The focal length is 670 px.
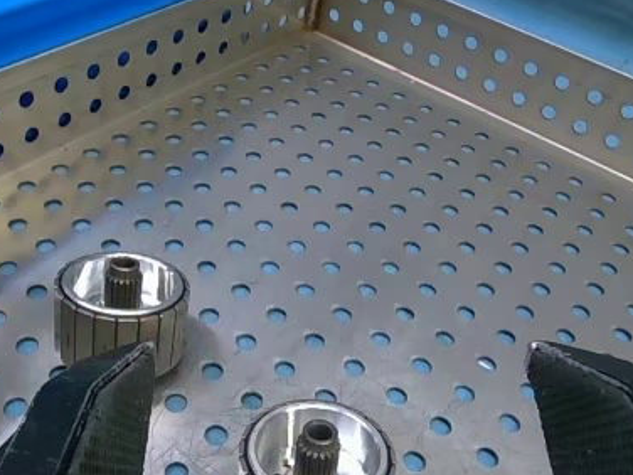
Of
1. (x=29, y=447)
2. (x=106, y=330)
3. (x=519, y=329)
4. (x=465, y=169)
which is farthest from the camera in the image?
(x=465, y=169)

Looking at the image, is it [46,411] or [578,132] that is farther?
[578,132]

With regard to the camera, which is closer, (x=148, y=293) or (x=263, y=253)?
(x=148, y=293)

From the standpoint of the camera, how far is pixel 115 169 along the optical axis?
257mm

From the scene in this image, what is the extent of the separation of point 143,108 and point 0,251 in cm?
10.1

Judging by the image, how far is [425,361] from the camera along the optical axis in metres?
0.21

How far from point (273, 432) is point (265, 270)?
78 mm

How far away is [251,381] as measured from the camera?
191 millimetres

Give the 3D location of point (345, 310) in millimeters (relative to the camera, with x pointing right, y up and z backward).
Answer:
(9, -24, -219)

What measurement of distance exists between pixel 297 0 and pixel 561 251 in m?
0.19

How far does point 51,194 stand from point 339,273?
10.9 centimetres

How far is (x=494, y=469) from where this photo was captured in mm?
182

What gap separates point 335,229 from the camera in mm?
247

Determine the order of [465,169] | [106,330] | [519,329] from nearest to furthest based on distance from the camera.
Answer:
[106,330] < [519,329] < [465,169]

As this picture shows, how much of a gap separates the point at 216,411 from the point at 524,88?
0.22 metres

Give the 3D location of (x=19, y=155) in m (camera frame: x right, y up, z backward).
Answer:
(-0.112, 0.031, -0.244)

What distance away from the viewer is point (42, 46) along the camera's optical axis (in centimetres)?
24.4

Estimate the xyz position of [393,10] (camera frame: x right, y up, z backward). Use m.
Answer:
(0.037, 0.111, -0.339)

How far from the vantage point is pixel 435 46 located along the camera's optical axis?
333 millimetres

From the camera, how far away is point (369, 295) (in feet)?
0.74

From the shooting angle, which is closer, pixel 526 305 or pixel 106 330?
pixel 106 330

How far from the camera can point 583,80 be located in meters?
0.30

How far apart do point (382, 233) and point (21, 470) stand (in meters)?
0.20
